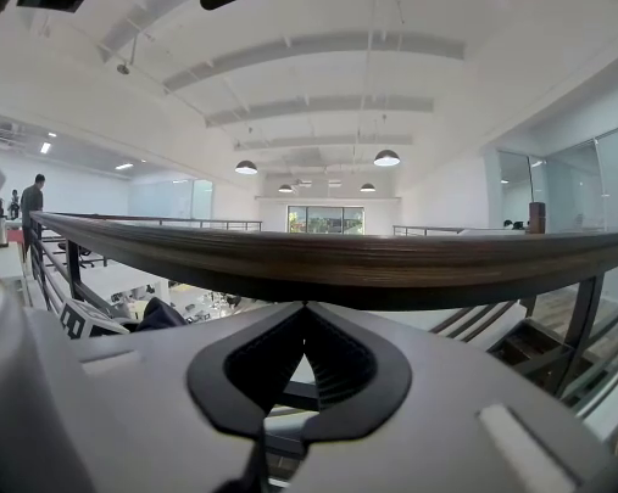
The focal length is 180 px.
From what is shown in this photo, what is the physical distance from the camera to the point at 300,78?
2384 millimetres

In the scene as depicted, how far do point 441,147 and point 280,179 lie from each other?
5.52m

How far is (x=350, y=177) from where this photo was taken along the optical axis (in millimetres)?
6396

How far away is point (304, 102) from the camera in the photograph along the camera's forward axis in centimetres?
305.6

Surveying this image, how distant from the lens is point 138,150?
7.404 feet

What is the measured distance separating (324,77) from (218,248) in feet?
11.77

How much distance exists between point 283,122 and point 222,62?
1969 mm

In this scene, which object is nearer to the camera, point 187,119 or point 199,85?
point 199,85

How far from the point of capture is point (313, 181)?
6591 millimetres

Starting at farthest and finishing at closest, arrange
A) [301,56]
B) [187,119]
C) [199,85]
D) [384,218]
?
1. [384,218]
2. [187,119]
3. [199,85]
4. [301,56]

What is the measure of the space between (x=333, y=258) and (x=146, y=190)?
7849 millimetres

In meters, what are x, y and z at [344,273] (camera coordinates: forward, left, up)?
(0.157, -0.030, -0.023)

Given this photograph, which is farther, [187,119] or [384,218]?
[384,218]

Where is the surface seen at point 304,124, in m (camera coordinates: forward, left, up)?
(3.784, 0.111, 2.869)

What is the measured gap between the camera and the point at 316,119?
357.6 centimetres

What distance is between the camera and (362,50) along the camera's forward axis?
159.5cm

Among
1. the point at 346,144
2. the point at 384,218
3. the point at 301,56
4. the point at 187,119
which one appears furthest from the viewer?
the point at 384,218

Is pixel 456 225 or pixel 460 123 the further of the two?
pixel 456 225

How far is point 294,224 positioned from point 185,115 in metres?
5.27

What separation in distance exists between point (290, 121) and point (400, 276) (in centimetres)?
458.0

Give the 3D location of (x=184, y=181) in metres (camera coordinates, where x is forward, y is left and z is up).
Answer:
(4.855, 3.884, 1.896)

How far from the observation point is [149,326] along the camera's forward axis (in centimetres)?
24.1

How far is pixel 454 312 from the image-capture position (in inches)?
56.83
